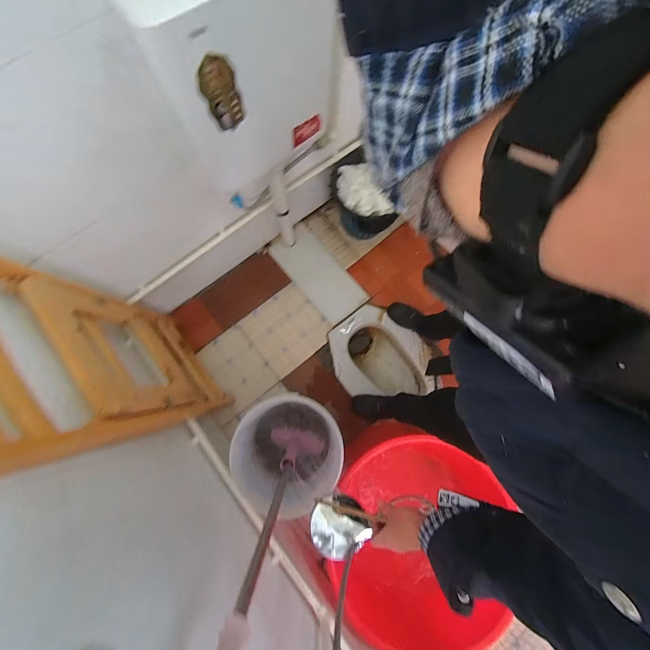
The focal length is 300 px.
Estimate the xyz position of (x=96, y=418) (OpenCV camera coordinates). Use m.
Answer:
(-0.393, 0.160, 0.517)

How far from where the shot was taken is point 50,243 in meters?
0.668

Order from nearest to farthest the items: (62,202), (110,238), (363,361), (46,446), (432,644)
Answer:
1. (46,446)
2. (62,202)
3. (110,238)
4. (432,644)
5. (363,361)

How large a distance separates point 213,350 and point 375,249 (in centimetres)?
78.7

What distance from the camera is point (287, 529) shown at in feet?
3.363

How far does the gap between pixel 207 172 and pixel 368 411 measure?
903 mm

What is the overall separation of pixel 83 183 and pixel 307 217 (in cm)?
83.3

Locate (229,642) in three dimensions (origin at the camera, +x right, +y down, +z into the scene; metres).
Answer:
(-0.119, 0.397, 0.375)

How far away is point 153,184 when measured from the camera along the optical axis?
717 millimetres

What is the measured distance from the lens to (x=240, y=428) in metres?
0.883

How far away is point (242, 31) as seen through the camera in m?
0.482

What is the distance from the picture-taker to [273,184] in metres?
0.998

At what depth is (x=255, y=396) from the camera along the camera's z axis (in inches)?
45.31

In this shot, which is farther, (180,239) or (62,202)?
(180,239)

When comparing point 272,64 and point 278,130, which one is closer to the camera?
point 272,64

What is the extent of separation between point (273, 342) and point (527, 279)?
1130 millimetres

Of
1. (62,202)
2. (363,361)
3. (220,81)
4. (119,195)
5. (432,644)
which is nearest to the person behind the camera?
(220,81)

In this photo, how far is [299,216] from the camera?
131.2 centimetres

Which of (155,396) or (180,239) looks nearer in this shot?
(155,396)

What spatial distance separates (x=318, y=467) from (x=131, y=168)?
3.198 ft

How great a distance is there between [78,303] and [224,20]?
0.612 m

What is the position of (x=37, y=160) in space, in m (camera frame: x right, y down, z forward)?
(-0.519, -0.298, 0.543)

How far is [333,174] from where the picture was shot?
3.650 ft
